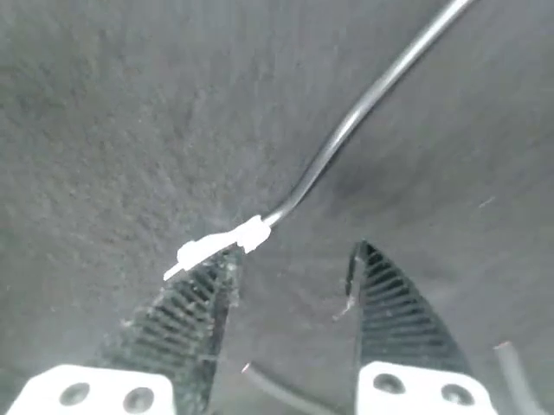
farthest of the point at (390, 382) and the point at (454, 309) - the point at (454, 309)
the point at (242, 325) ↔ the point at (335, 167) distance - 10.5cm
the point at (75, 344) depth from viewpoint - 23.2cm
